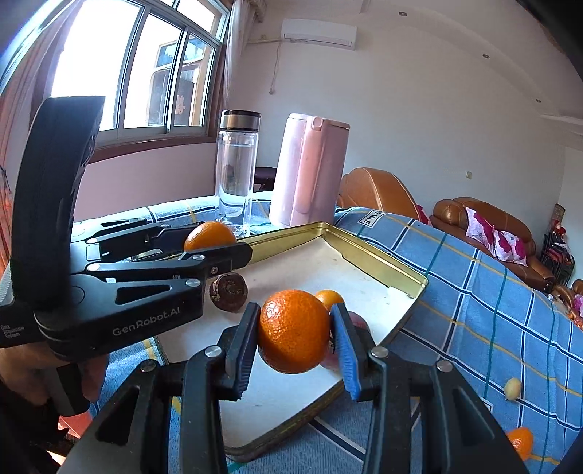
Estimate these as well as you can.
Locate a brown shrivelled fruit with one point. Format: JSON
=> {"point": [230, 287]}
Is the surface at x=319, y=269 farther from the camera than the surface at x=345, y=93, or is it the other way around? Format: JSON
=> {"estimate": "surface at x=345, y=93"}
